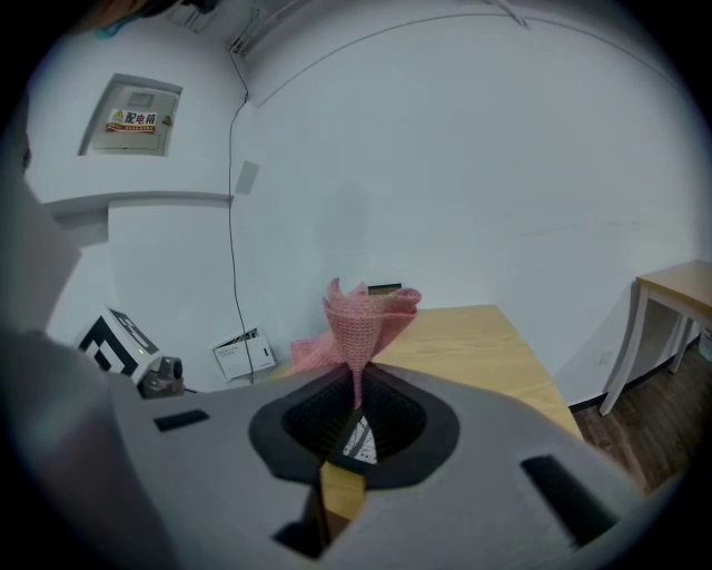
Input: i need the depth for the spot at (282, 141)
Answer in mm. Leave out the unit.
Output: 687
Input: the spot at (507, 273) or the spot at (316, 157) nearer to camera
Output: spot at (507, 273)
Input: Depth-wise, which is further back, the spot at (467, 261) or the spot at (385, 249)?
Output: spot at (385, 249)
